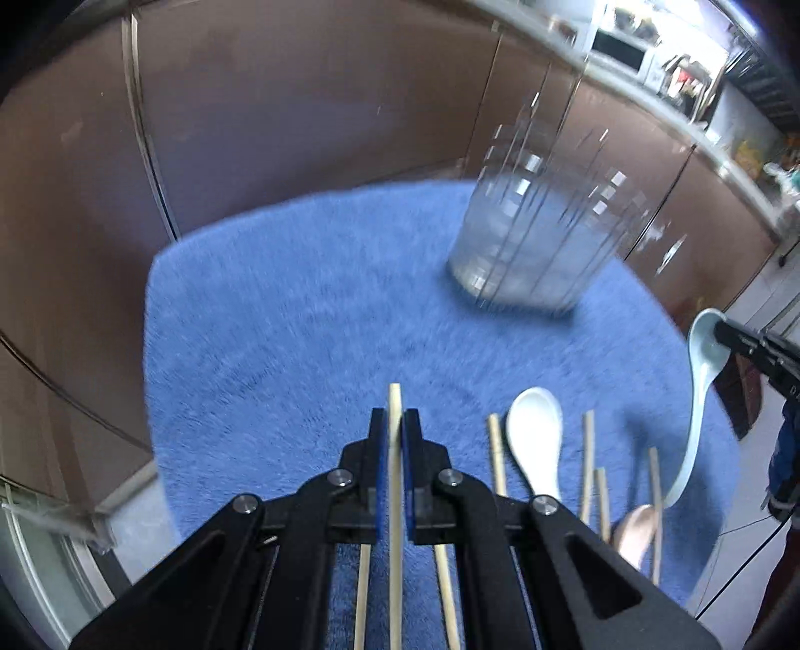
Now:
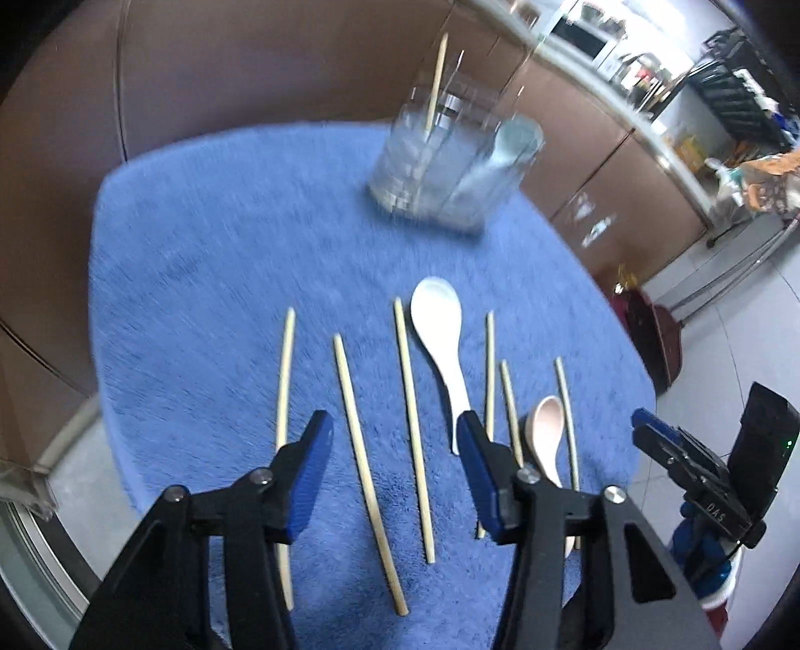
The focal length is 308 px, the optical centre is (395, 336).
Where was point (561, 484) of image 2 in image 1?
hidden
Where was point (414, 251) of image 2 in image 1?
[507, 347]
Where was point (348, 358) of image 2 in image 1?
hidden
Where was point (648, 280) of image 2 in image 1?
[726, 311]
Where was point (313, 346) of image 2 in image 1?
hidden
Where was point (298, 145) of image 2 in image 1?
[366, 216]
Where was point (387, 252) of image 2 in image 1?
[478, 353]
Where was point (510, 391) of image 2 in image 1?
[604, 501]
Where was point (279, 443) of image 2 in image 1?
hidden
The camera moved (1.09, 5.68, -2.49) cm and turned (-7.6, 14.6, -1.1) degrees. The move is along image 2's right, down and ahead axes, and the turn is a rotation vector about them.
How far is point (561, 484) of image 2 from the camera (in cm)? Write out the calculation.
Match in image 1: hidden, so can't triangulate
Depth by eye ~ 22.4 cm
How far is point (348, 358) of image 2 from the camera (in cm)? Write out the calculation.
Match in image 1: hidden, so can't triangulate
Depth by eye ~ 20.9 cm
